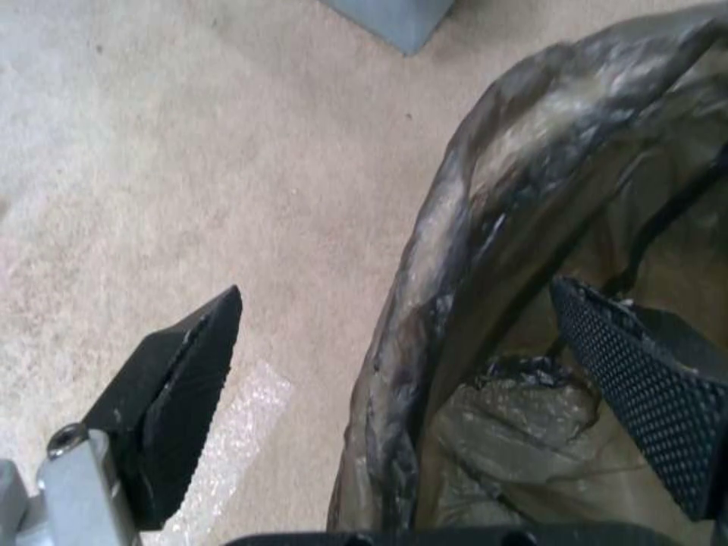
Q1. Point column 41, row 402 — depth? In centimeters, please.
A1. 33.2

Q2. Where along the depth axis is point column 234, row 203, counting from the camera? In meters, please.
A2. 0.403

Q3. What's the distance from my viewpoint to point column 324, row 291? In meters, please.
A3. 0.384

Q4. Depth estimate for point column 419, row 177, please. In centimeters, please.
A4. 42.8

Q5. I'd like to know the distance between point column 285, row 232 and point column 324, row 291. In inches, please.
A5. 2.6

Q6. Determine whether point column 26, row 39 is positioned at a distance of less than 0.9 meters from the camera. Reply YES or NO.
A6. YES.

